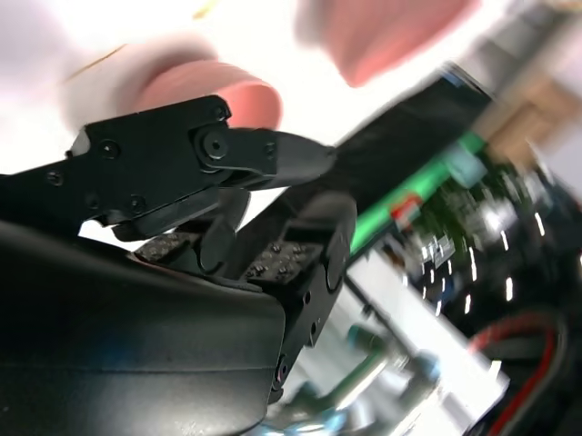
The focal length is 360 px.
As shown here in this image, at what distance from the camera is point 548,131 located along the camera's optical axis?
1985 mm

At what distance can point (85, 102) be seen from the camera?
216 millimetres

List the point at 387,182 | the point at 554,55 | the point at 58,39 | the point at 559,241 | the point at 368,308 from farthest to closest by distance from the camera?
the point at 559,241
the point at 554,55
the point at 387,182
the point at 368,308
the point at 58,39

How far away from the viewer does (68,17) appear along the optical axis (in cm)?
17.5

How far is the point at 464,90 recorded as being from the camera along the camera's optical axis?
1064 mm

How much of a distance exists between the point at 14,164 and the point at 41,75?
61 millimetres

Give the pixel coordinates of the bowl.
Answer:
(209,90)

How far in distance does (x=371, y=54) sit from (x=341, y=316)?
5.905 feet

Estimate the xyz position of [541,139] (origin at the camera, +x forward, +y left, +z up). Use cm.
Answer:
(206.7, -144.5, 47.3)

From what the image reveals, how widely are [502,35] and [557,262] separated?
2973 millimetres

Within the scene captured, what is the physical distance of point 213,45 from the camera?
255 millimetres

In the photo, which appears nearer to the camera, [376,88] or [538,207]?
[376,88]

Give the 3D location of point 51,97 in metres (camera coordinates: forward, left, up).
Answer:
(0.199, 0.136, 0.069)

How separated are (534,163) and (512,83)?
61.1cm

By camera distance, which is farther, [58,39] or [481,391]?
[481,391]

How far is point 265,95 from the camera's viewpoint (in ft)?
0.85

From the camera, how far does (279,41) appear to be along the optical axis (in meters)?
0.30

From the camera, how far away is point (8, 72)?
0.17m
